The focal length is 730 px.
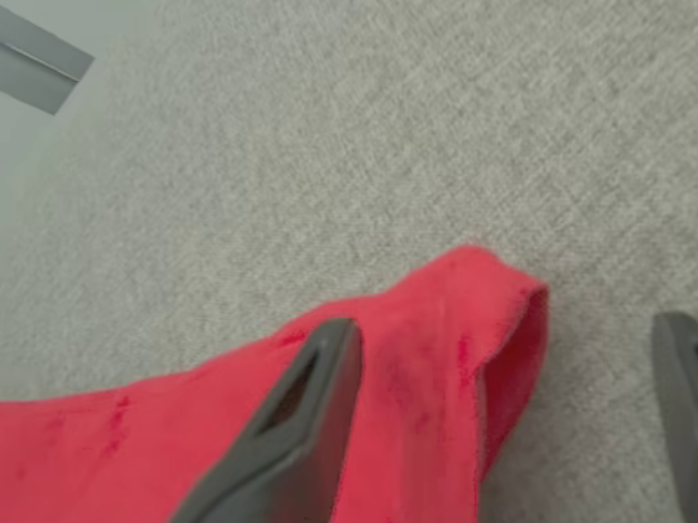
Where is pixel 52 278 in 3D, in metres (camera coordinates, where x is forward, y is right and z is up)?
(0.268, -0.099, -0.006)

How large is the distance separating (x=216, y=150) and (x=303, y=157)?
0.140 ft

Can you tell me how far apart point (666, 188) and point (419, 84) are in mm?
67

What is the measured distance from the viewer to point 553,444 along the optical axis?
0.103 metres

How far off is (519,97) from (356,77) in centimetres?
5.3

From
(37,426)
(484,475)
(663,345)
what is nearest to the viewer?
(663,345)

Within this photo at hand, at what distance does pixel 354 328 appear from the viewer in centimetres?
10.7

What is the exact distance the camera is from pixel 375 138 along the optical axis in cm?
16.1

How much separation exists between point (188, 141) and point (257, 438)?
15.5cm

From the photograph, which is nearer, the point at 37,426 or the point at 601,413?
the point at 601,413

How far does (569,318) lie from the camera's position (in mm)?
109

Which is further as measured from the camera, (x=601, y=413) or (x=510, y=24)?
(x=510, y=24)

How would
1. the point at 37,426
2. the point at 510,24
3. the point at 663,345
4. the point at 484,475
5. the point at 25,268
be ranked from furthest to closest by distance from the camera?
the point at 25,268 > the point at 37,426 > the point at 510,24 > the point at 484,475 > the point at 663,345

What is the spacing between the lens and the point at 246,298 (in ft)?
0.574

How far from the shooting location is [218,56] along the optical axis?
23.7 cm

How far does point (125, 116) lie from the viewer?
10.94 inches

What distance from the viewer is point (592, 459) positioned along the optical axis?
0.321 ft

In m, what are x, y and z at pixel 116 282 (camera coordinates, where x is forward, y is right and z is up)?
(0.227, -0.066, -0.007)

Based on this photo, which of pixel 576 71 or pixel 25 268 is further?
pixel 25 268

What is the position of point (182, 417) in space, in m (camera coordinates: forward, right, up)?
(0.172, -0.037, -0.036)

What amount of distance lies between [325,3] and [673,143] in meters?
0.120

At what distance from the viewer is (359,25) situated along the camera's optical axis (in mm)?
182
